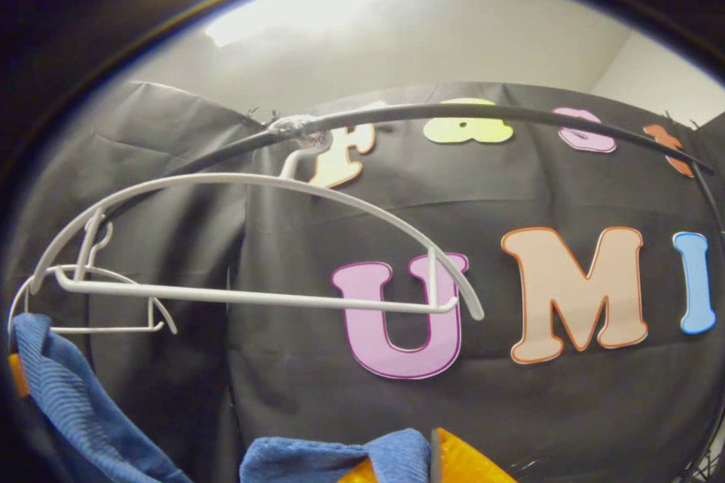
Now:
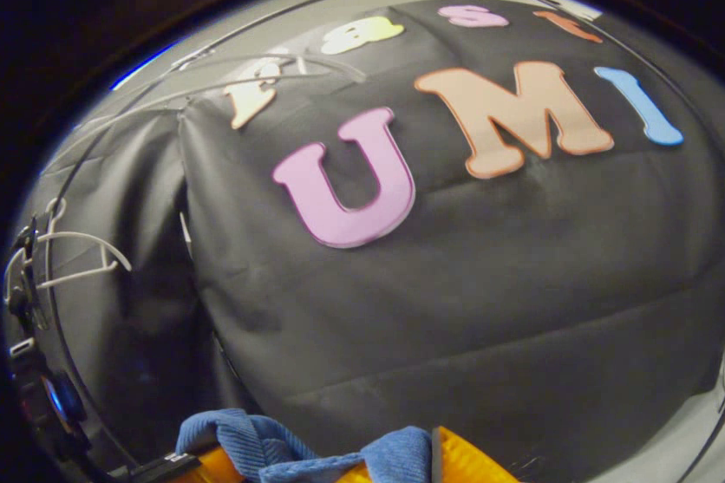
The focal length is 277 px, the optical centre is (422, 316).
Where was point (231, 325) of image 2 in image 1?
[249, 393]
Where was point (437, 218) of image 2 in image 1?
[468, 379]
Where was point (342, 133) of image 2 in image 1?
[413, 267]
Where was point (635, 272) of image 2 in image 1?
[609, 447]
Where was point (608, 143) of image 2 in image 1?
[641, 336]
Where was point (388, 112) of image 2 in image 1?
[463, 260]
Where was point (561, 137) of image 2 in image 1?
[603, 330]
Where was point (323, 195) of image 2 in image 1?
[374, 321]
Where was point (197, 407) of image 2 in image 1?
[194, 450]
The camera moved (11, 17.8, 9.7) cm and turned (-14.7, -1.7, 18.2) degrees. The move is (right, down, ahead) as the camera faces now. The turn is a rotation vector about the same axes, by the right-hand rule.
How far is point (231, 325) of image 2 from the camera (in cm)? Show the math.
In image 1: (249, 393)
Lens distortion: too large to triangulate
Depth by eye ≈ 59.1 cm
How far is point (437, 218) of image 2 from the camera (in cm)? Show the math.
In image 1: (468, 379)
Lens distortion: too large to triangulate
Depth by eye ≈ 50.1 cm
